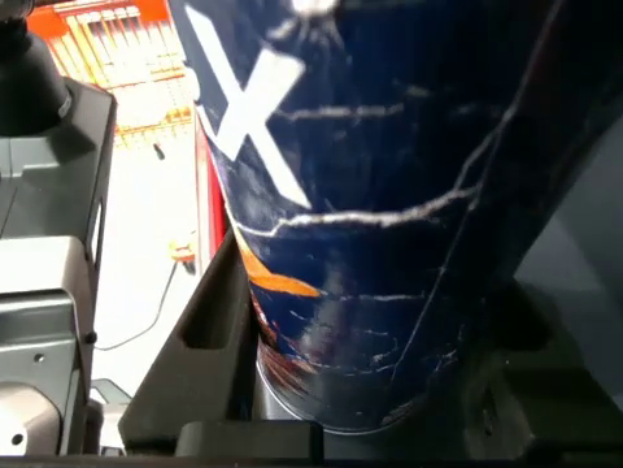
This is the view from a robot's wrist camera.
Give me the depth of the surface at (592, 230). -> 180 mm.
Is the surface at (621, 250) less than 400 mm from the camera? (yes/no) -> Yes.
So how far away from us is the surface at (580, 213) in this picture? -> 185 mm.
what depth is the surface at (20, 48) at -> 365 mm.
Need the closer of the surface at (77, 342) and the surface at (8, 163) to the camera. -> The surface at (77, 342).
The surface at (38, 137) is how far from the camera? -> 396 mm.
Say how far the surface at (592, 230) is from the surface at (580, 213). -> 9 mm.
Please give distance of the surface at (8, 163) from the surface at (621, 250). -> 462 mm.
